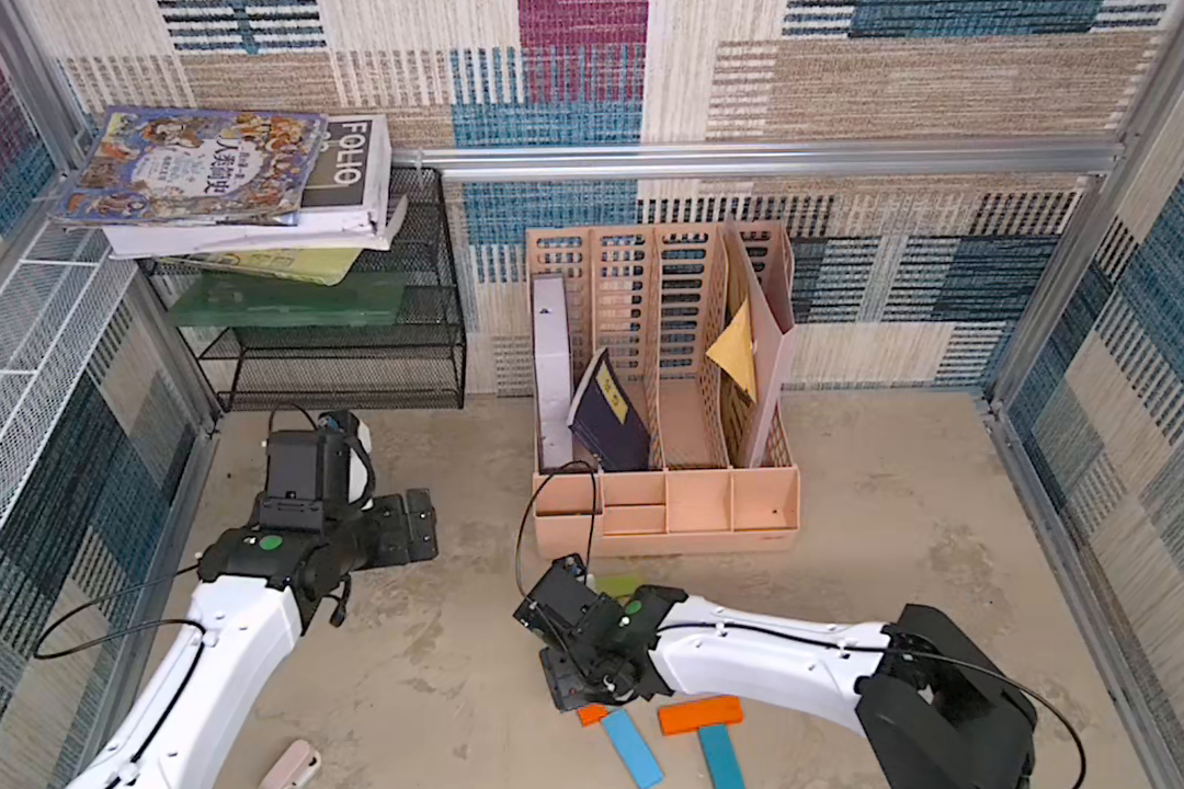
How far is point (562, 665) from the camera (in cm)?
82.5
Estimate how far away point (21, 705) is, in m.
0.853
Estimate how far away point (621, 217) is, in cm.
104.2
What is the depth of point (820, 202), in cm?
103.8
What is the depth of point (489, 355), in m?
1.206
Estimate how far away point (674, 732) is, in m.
0.915
